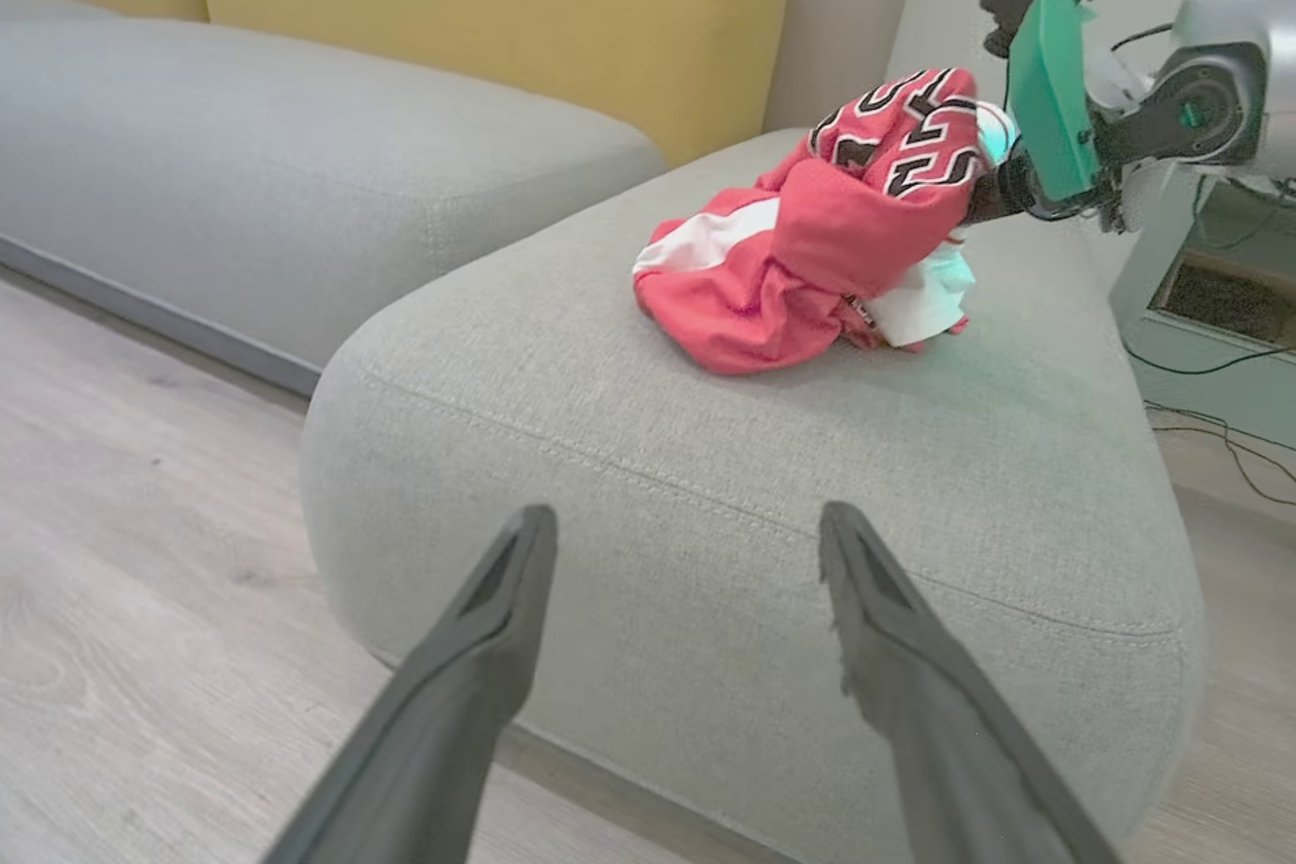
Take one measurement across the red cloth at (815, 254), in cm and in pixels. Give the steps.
True size: about 18.2 cm
Opposite edges: (678, 343), (980, 149)
Size in the image = sqrt((980 - 678)^2 + (343 - 149)^2) = 359 px
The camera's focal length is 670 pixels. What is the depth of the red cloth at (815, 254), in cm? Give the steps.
Distance = focal length * true size / size in the image = 670 * 18.2 / 359 = 34.0 cm
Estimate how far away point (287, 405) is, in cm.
87.3
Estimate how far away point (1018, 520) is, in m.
0.340
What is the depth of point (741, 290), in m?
0.379
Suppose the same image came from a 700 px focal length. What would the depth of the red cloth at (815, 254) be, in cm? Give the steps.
Distance = focal length * true size / size in the image = 700 * 18.2 / 359 = 35.5 cm
